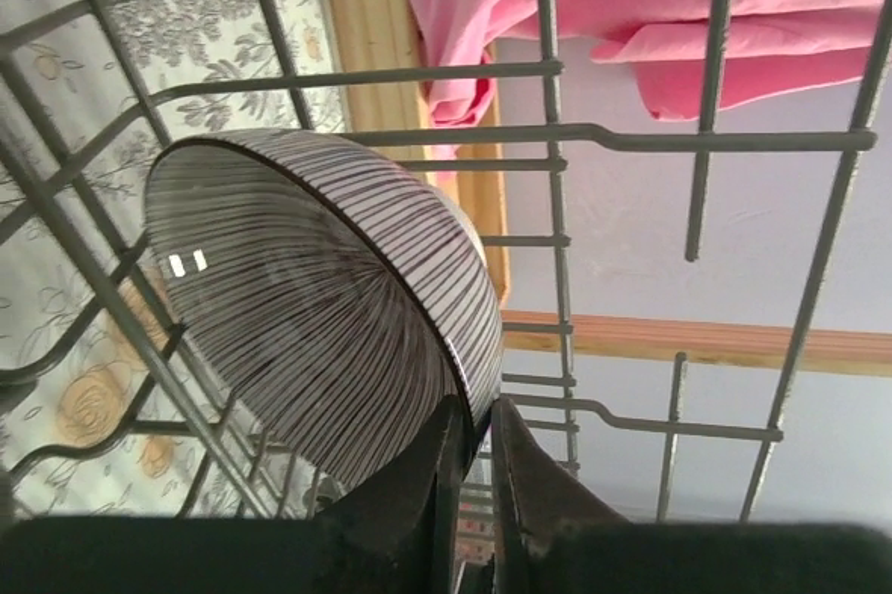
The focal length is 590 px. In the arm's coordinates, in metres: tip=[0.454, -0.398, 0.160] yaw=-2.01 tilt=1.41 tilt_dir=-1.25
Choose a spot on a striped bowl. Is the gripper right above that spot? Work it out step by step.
Striped bowl: at (325, 316)
Where the gripper would land: (13, 368)
Gap right in the image ≈ 0.043 m
Gap up in the image ≈ 0.014 m
Image right, in the arm's axes = (cos(yaw), sin(yaw)) = (cos(-2.01), sin(-2.01)) = (-0.425, -0.905)
Image up, in the arm's axes = (-sin(yaw), cos(yaw)) = (0.905, -0.425)
Move = gap right × image right + gap up × image up = 0.043 × (-0.425, -0.905) + 0.014 × (0.905, -0.425) = (-0.006, -0.045) m
Target = tip + move = (0.454, -0.398) + (-0.006, -0.045) = (0.448, -0.443) m
Distance to move = √((-0.006)² + (-0.045)²) = 0.045 m
Lined up (within 0.02 m)? 0.045 ≥ 0.02, so no
